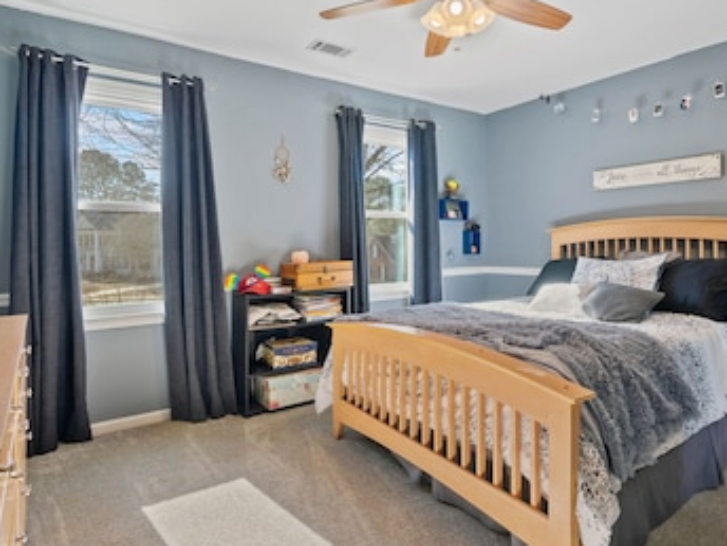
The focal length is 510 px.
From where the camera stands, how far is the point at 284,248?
4026 mm

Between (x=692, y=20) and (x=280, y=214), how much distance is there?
3.11m

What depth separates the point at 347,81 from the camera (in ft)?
13.7

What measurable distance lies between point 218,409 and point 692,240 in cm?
348

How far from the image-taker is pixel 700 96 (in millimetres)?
3200

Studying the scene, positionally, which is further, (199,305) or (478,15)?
(199,305)

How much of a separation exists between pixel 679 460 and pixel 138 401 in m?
3.16

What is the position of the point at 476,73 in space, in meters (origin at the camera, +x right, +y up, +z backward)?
(0.93, 1.62, -3.87)

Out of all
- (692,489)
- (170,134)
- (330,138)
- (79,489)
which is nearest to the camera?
(692,489)

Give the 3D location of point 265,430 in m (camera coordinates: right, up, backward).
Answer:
(-0.57, -0.96, -3.35)

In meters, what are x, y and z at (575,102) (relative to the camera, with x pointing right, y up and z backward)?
(1.89, 1.50, -4.12)

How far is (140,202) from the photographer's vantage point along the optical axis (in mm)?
3601

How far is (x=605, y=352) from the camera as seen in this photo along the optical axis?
2001mm

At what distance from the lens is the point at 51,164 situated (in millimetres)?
3160

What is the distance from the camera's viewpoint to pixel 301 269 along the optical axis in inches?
149

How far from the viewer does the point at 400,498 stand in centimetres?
238

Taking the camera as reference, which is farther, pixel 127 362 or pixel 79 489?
pixel 127 362

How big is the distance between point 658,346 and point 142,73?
3.48 metres

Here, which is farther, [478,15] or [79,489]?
[79,489]

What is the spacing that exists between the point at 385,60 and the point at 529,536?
318 centimetres

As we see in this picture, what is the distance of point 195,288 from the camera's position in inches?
141

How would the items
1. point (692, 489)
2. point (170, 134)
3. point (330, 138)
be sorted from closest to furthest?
point (692, 489) → point (170, 134) → point (330, 138)

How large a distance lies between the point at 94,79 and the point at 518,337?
3.04 m
